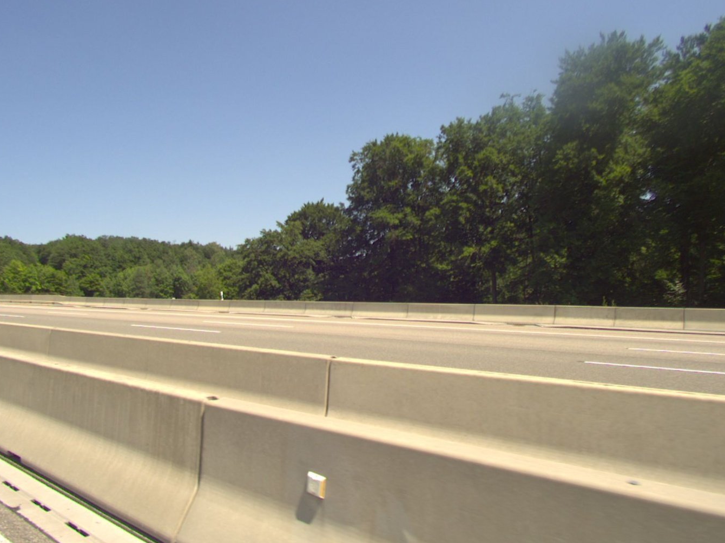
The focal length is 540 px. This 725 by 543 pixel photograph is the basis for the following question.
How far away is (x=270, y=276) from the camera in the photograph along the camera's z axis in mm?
65897

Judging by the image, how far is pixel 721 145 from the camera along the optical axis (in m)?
39.9

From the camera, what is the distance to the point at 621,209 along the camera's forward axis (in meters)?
47.7

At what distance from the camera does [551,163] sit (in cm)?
4609

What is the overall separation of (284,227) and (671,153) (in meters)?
42.5

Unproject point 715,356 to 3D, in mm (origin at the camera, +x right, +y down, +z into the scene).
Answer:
(7575, 1796, 12372)

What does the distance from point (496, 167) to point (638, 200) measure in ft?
52.1

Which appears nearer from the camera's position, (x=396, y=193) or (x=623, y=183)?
(x=623, y=183)

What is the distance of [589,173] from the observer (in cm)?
4664

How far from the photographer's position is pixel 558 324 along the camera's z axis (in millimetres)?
22177

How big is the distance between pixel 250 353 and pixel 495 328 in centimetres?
1187

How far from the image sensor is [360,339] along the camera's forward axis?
15363 millimetres

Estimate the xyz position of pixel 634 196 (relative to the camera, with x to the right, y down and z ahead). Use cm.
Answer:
(2047, -550, 4291)

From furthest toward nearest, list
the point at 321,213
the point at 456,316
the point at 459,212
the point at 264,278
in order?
the point at 321,213 > the point at 264,278 > the point at 459,212 > the point at 456,316

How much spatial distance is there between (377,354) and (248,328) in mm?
8692

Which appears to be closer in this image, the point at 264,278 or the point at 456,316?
the point at 456,316

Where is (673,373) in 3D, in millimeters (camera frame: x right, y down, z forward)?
(5276, 1699, 9711)

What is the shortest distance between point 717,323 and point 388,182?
43621 mm

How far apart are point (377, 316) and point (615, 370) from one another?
58.4ft

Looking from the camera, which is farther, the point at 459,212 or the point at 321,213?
the point at 321,213

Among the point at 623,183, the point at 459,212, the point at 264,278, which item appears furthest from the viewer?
the point at 264,278

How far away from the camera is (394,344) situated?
550 inches

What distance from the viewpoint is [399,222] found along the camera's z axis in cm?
6332
